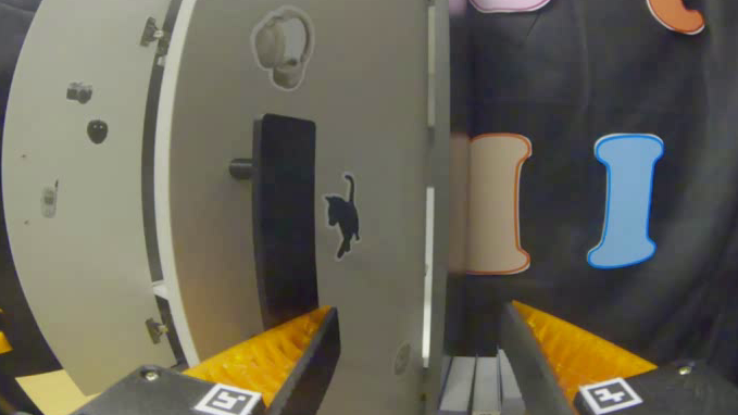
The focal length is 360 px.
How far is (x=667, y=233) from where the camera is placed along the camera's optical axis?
53.4cm

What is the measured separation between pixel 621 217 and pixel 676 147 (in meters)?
0.21

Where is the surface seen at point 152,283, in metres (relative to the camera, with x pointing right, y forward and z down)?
(-0.399, 0.538, 0.168)

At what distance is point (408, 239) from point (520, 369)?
20.1 centimetres

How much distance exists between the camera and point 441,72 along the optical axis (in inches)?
12.23

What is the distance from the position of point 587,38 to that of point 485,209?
1.488 ft

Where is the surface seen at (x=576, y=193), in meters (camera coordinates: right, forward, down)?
(0.400, 0.588, -0.020)

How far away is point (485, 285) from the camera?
2.227 ft

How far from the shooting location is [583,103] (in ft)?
1.80

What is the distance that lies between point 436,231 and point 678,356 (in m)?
0.88

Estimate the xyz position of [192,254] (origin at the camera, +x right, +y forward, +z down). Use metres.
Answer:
(-0.073, 0.130, 0.024)

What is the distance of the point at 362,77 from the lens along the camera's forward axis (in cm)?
23.0

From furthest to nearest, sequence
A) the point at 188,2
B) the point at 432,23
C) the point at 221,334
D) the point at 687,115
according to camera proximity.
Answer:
the point at 687,115, the point at 432,23, the point at 221,334, the point at 188,2

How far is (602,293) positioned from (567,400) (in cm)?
70.5

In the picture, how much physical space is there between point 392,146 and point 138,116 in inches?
18.55

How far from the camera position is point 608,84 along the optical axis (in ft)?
1.71

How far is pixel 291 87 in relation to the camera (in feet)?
0.57

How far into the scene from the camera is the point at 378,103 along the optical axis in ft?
0.83

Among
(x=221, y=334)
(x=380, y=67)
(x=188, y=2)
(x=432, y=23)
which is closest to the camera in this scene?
(x=188, y=2)

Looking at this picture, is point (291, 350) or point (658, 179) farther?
point (658, 179)

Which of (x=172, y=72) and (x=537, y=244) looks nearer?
(x=172, y=72)

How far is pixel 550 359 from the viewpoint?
0.10 meters
